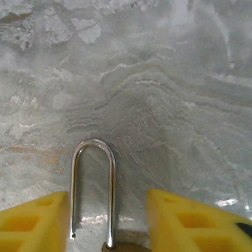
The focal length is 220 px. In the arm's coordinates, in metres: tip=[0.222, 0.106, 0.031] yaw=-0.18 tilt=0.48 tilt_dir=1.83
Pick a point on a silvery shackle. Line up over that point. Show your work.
Silvery shackle: pixel (92, 144)
Spot straight below the gripper: (116, 186)
Offset right in the picture ≈ -0.012 m
Offset up in the picture ≈ 0.022 m
Picture right, in the arm's axes = (cos(yaw), sin(yaw)) = (cos(-0.18), sin(-0.18)) = (0.984, -0.179)
Picture up, in the arm's axes = (-sin(yaw), cos(yaw)) = (0.179, 0.984)
Move = offset right * picture right + offset up * picture up = -0.012 * (0.984, -0.179) + 0.022 * (0.179, 0.984) = (-0.008, 0.024) m
New position = tip + move = (0.222, 0.106) + (-0.008, 0.024) = (0.214, 0.130) m
Length of the move = sqrt((-0.008)^2 + 0.024^2) = 0.025 m
Lined up before moving (within 0.02 m)? 0.025 >= 0.02, so no
